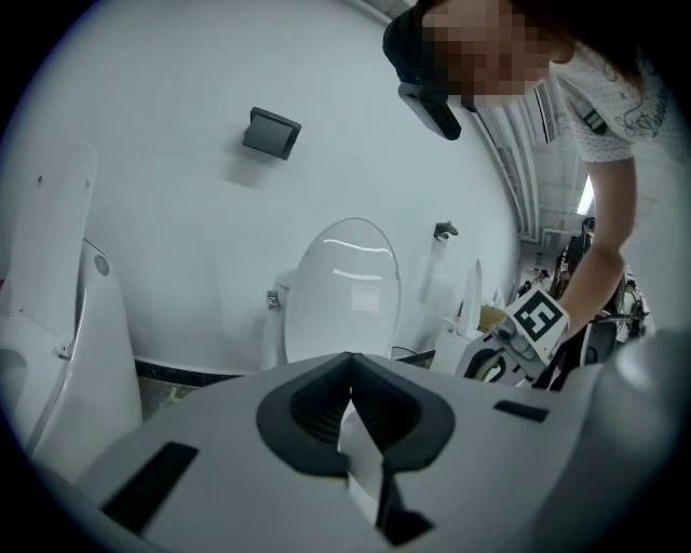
Q: What distance separates the point at [443, 247] from the camera?
A: around 1090 millimetres
Q: What distance separates the point at [308, 292] from the camera?
A: around 358 millimetres
Q: Distance between the point at [257, 134] and the point at [353, 277] please
A: around 527 millimetres
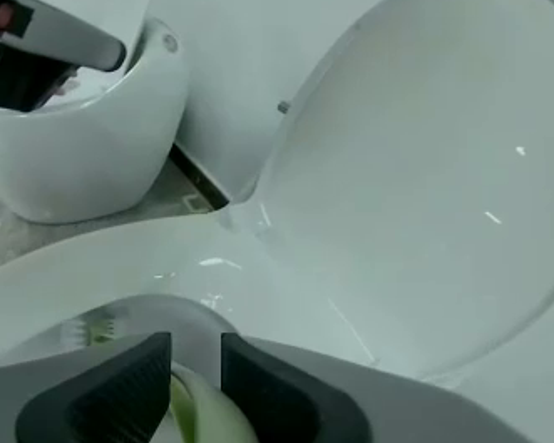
Q: What distance separates the point at [196, 179] from the camera?
A: around 1015 millimetres
Q: What distance separates the point at [198, 121] from the camera?
A: around 935 millimetres
Q: Distance between the point at [102, 0] and the point at [196, 179] please
A: around 786 millimetres
